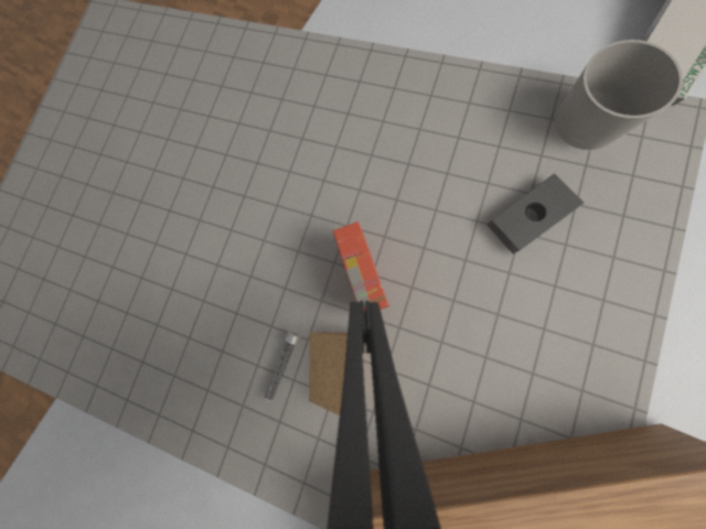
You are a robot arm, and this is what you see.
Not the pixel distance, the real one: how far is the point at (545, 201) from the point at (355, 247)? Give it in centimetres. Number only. 15.2
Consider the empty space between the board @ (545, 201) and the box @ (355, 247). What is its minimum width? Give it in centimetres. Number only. 9.8
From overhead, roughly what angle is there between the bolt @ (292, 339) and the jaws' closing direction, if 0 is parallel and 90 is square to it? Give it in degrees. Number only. 69
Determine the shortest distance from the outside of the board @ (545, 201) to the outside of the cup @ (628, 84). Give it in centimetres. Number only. 3.5
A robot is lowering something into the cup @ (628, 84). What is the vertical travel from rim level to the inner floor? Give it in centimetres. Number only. 4.1
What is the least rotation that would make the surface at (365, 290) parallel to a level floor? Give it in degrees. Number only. 0
